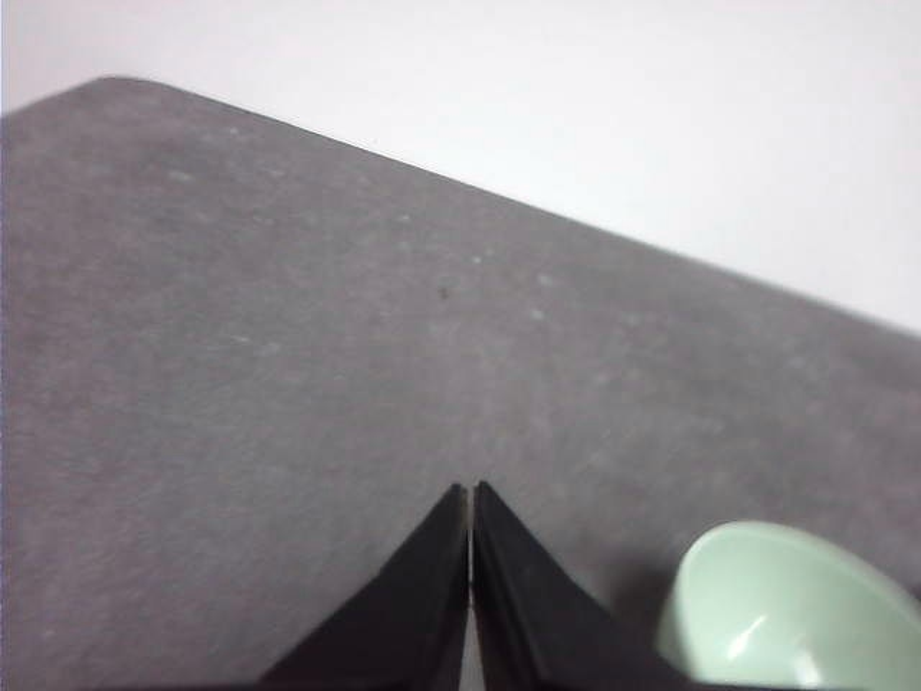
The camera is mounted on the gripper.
Operator: The green bowl at (792, 611), left of the hand or right of it?
Robot: right
Operator: How far past the fingertips, in the pointing direction, is the green bowl at (792, 611)?
Robot: 4.8 in
Operator: Q: Based on the wrist camera image, which vertical direction must the end effector shift to point directly at the green bowl at (792, 611)?
Robot: down
